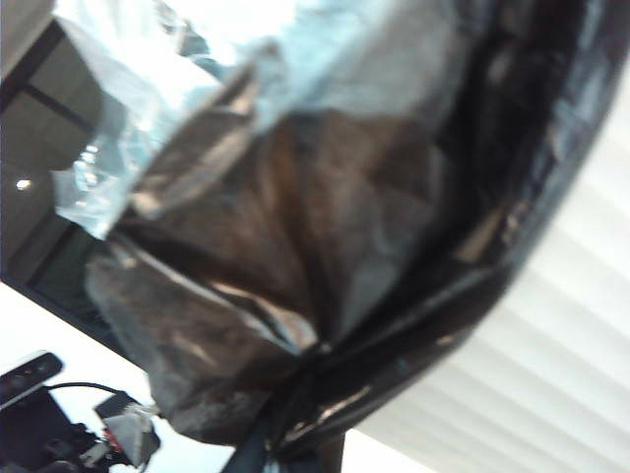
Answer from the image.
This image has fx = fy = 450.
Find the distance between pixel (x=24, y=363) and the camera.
0.36 meters

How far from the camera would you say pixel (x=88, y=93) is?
2.83 meters

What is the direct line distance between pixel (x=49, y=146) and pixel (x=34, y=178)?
0.22 meters

